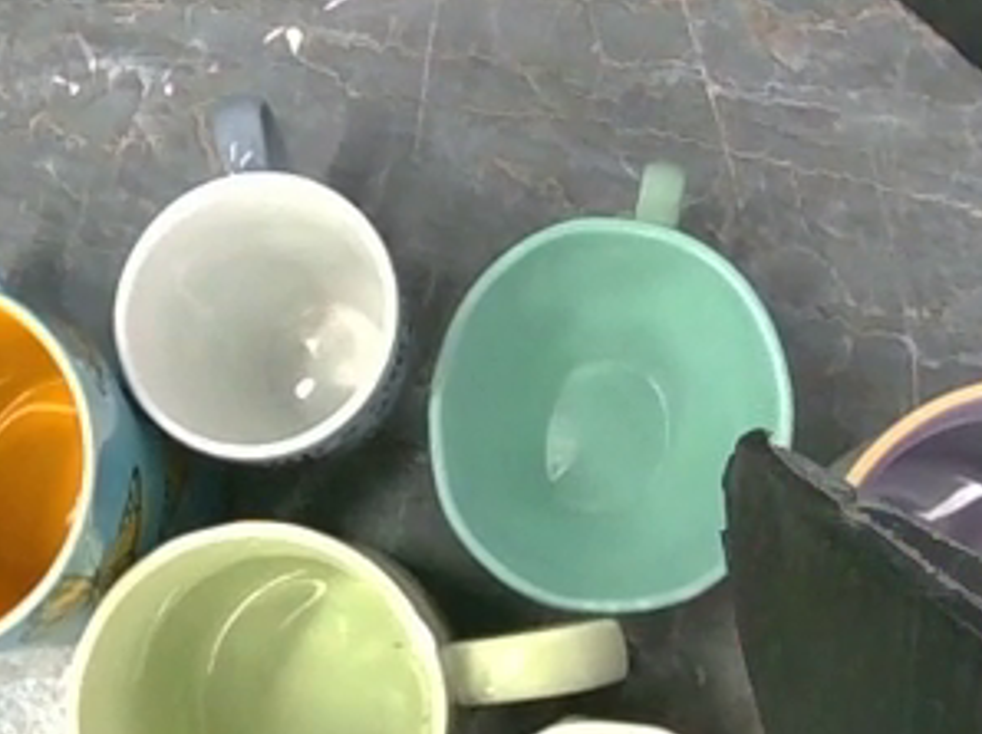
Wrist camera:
If I tell you to grab whichever is farther left in the image, which do you take, the green cup @ (614, 360) or the white cup @ (255, 288)?
=> the white cup
If you had to point to where the white cup @ (255, 288) isn't, would you point left or right of centre?
=> right
